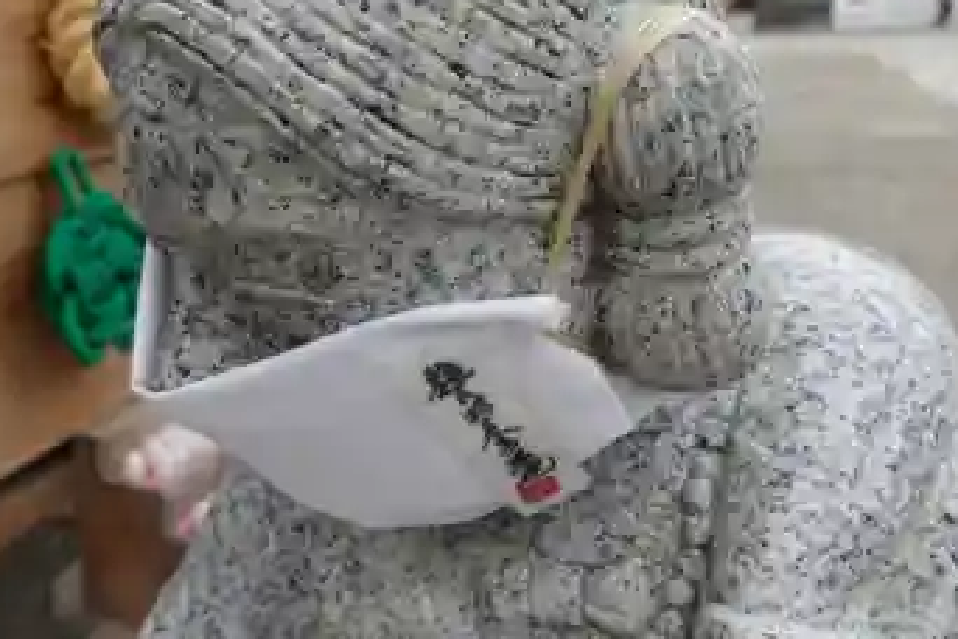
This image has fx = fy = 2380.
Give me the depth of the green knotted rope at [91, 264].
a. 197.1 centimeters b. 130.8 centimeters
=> b.
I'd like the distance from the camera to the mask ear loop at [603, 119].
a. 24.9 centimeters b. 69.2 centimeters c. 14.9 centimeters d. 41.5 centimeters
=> b.
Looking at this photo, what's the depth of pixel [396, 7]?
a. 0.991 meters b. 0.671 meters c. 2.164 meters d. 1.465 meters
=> b.
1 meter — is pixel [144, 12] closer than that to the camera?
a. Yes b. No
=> a.
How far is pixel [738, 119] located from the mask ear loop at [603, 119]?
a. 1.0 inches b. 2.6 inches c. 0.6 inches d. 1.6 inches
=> d.
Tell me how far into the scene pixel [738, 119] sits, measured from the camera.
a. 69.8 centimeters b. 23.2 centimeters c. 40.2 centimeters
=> a.
